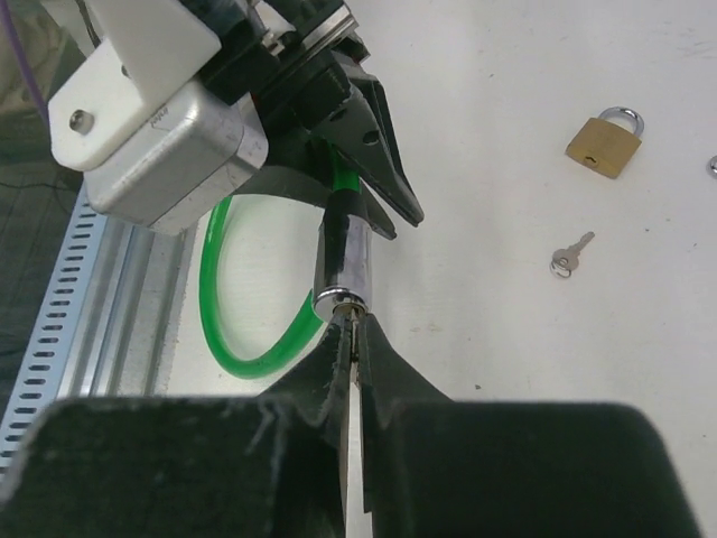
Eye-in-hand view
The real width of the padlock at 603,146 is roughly 4.7 cm.
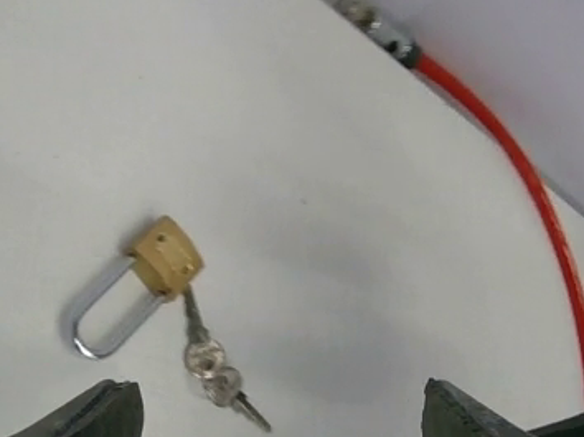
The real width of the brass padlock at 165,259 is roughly 2.7 cm.
